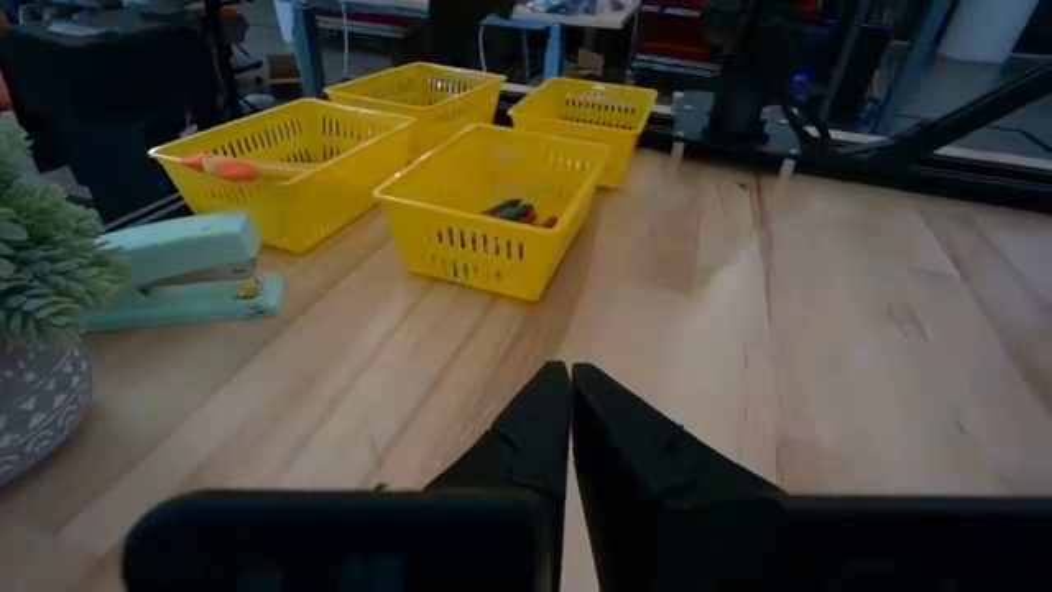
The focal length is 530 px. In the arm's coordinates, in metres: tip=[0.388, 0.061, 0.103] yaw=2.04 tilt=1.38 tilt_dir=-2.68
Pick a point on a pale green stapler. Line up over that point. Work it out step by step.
Pale green stapler: pixel (194, 285)
Where the gripper would land: below the image
Offset right in the image ~ -0.187 m
Offset up in the image ~ 0.162 m
Image right, in the arm's axes = (cos(yaw), sin(yaw)) = (cos(2.04), sin(2.04)) = (-0.452, 0.892)
Image up, in the arm's axes = (-sin(yaw), cos(yaw)) = (-0.892, -0.452)
Move = offset right * image right + offset up * image up = -0.187 * (-0.452, 0.892) + 0.162 * (-0.892, -0.452) = (-0.060, -0.240) m
Goal = tip + move = (0.388, 0.061) + (-0.060, -0.240) = (0.328, -0.179) m
Distance to move = sqrt((-0.060)**2 + (-0.240)**2) = 0.247 m
Lined up already (within 0.02 m)? 0.247 >= 0.02, so no
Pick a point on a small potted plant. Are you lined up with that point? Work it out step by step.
Small potted plant: pixel (63, 273)
Where the gripper would land: below the image
Offset right in the image ~ -0.170 m
Offset up in the image ~ 0.075 m
Image right, in the arm's axes = (cos(yaw), sin(yaw)) = (cos(2.04), sin(2.04)) = (-0.452, 0.892)
Image up, in the arm's axes = (-sin(yaw), cos(yaw)) = (-0.892, -0.452)
Move = offset right * image right + offset up * image up = -0.170 * (-0.452, 0.892) + 0.075 * (-0.892, -0.452) = (0.010, -0.186) m
Goal = tip + move = (0.388, 0.061) + (0.010, -0.186) = (0.398, -0.125) m
Distance to move = sqrt(0.010**2 + (-0.186)**2) = 0.186 m
Lined up (within 0.02 m)? 0.186 >= 0.02, so no
